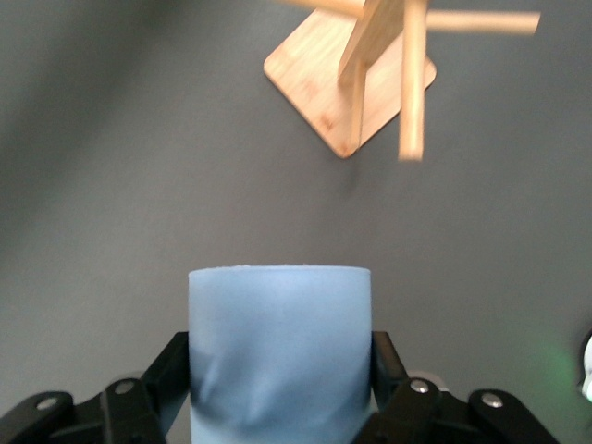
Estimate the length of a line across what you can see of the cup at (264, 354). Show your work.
Real span ≈ 6.4 cm
Opposite edges: (190, 354), (369, 354)
Span in the image = 369 - 190 = 179 px
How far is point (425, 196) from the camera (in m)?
0.496
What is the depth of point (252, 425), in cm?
10.9
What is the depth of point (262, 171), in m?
0.493
